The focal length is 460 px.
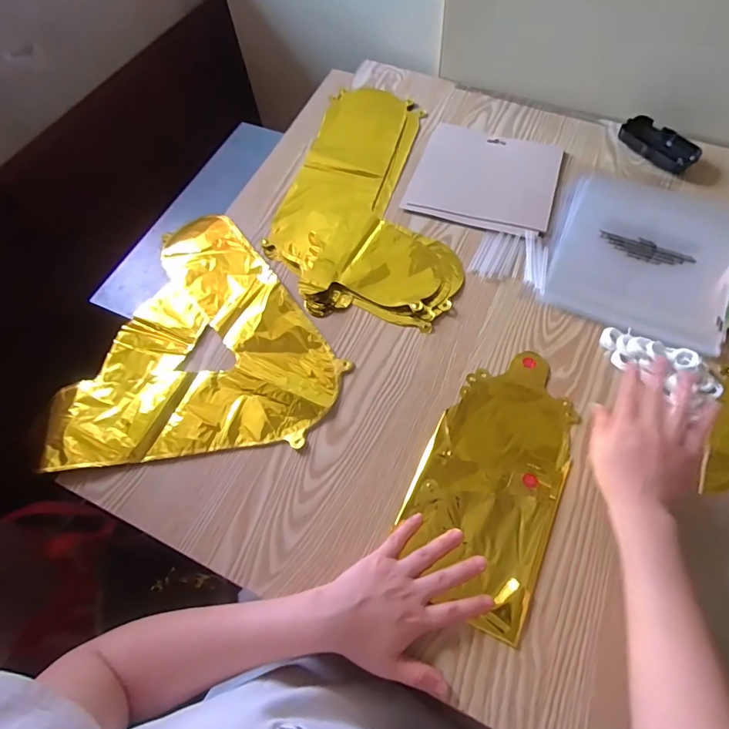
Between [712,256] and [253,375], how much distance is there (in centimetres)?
59.7

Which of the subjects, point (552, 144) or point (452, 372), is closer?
point (452, 372)

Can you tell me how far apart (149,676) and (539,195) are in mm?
700

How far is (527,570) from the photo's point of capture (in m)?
0.441

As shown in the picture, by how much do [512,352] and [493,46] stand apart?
1.664ft

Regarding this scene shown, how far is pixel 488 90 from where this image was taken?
0.758 m

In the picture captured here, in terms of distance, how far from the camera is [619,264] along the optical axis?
0.596 m

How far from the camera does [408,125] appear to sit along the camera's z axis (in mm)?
738

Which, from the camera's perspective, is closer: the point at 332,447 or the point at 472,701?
the point at 472,701

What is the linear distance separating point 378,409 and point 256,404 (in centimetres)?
14.1

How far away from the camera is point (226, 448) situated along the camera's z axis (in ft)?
1.686

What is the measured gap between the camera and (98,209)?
90.7 centimetres

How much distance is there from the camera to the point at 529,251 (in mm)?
609

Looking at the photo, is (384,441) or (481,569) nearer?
(481,569)

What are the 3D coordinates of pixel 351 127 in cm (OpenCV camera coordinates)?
(-2.0, -38.1, 74.4)

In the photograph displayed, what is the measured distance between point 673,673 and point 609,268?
1.455 ft

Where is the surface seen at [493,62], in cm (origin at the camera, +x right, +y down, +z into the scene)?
(20.4, -47.7, 73.1)

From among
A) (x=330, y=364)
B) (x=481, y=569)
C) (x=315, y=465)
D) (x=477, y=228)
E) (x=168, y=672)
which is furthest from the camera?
(x=477, y=228)

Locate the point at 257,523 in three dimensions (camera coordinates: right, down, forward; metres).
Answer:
(-0.110, 0.164, 0.477)

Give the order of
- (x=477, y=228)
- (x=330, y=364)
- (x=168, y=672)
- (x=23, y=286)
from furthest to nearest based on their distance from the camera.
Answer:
1. (x=23, y=286)
2. (x=477, y=228)
3. (x=330, y=364)
4. (x=168, y=672)

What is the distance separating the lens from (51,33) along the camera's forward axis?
87.7 centimetres

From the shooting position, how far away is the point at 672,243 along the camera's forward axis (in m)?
0.606

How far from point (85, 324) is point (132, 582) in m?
0.587
